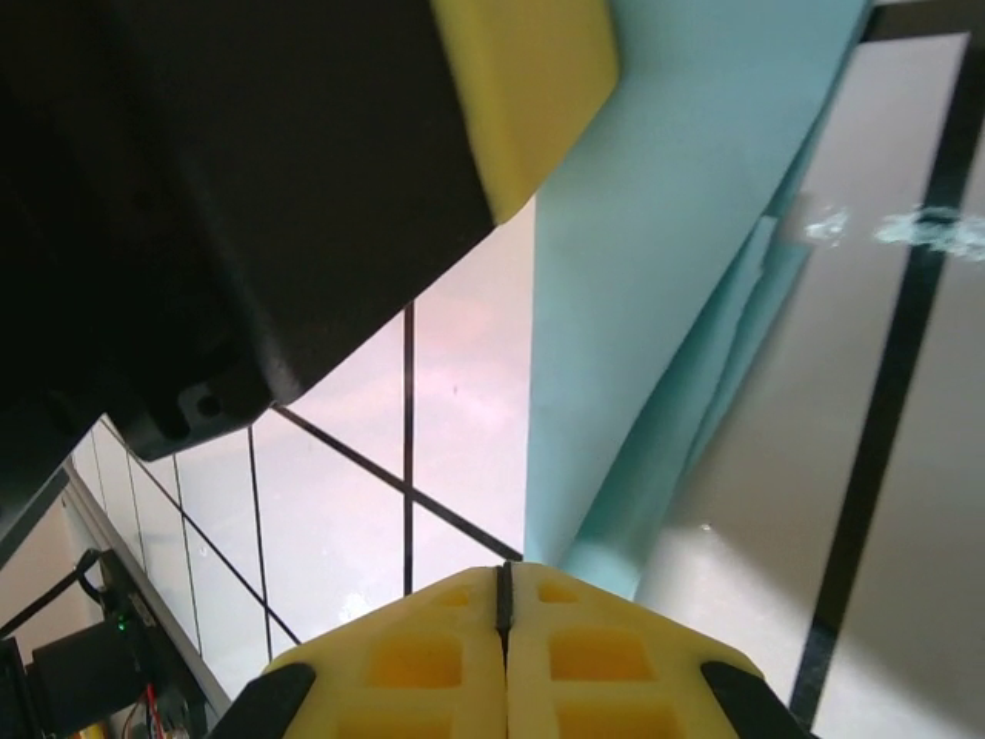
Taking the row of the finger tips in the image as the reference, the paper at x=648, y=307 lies above it.
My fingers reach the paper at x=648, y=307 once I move 2.3cm right, 3.8cm up and 2.6cm forward.
